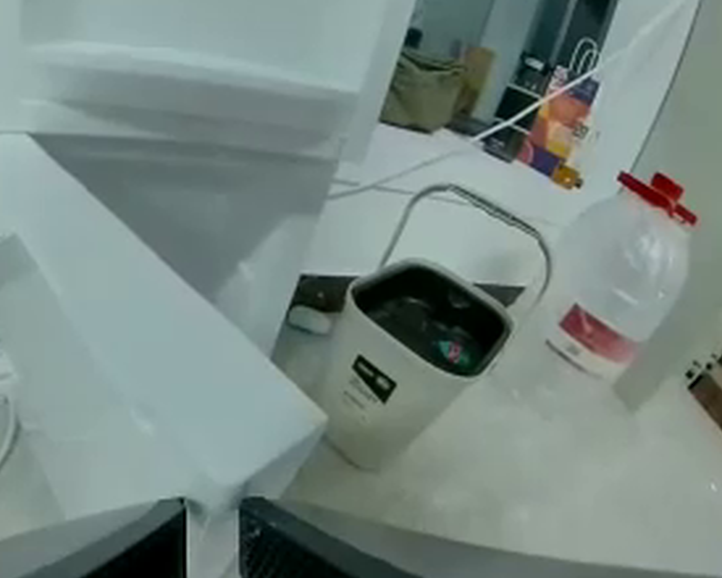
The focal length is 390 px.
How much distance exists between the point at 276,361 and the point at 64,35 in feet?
1.97

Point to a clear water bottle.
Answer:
(620,271)

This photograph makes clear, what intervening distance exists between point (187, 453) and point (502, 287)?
1157mm

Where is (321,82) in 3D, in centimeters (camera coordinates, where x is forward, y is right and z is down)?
(28.3, -2.2, -15.4)

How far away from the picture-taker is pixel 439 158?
80.2cm

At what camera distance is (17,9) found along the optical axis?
0.15 metres

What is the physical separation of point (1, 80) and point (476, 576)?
0.31m

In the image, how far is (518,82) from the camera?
3.023 ft

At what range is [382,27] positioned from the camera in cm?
28.5

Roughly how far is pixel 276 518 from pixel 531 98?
1.05 m

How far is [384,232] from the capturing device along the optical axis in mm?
832

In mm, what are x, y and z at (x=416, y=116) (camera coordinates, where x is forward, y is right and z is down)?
(827, 127, -351)

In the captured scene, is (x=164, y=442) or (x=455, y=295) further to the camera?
(x=455, y=295)

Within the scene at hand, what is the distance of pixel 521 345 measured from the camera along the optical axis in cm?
85.8

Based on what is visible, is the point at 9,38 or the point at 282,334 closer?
the point at 9,38

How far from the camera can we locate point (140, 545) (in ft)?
0.22

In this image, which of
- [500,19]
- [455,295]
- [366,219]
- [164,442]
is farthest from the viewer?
[500,19]

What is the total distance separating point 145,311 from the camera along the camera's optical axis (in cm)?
12.0
